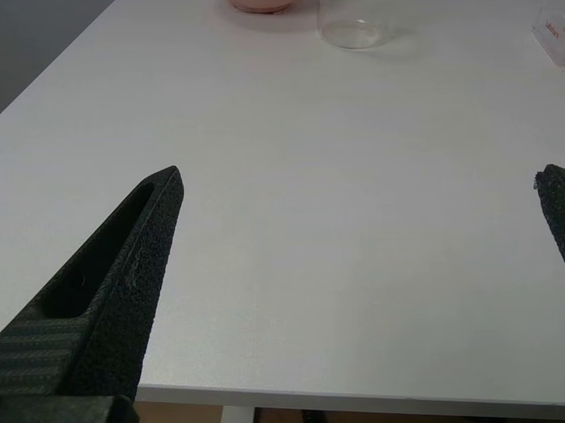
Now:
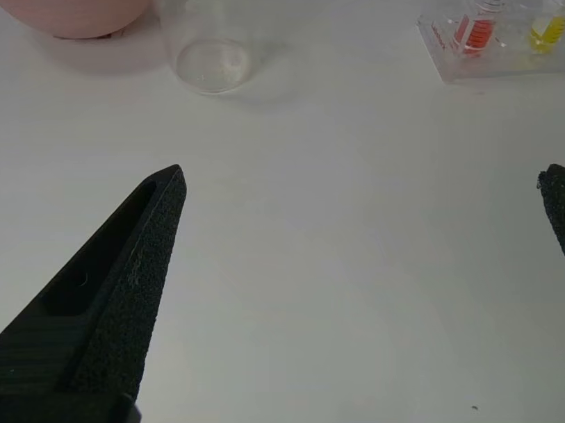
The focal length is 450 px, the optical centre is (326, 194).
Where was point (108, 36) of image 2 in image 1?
[274, 12]
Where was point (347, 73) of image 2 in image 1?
[466, 47]
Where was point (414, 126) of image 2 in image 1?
[527, 83]
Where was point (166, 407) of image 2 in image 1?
[284, 222]
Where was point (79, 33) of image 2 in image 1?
[254, 1]
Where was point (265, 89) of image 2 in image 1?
[393, 50]
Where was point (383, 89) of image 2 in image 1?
[498, 59]
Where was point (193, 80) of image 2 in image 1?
[335, 40]
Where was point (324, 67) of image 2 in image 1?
[446, 42]
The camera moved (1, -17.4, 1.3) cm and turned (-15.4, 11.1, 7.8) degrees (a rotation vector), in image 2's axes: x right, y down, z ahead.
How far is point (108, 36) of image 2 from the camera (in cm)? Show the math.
Match in image 1: (274, 12)
Lens distortion: small
Corrected for the turn = (274, 12) rotated by (15.4, -11.1, -7.8) degrees = (125, -148)
Parallax in y = -148 - 36 = -184 px
Pixels from centre = -148 - 194 = -342 px
Depth = (focal length × move down - pixels from centre × move ahead) / parallax = (450 × (-17.4) - (-342) × 1.3) / (-184) = (-7830 - (-444.6)) / (-184) = -7385.4 / (-184) = 40.1 cm
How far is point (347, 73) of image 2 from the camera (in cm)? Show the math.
Match in image 1: (466, 47)
Lens distortion: small
Corrected for the turn = (466, 47) rotated by (15.4, -11.1, -7.8) degrees = (356, -109)
Parallax in y = -109 - 73 = -182 px
Pixels from centre = -109 - 194 = -303 px
Depth = (focal length × move down - pixels from centre × move ahead) / parallax = (450 × (-17.4) - (-303) × 1.3) / (-182) = (-7830 - (-393.9)) / (-182) = -7436.1 / (-182) = 40.9 cm
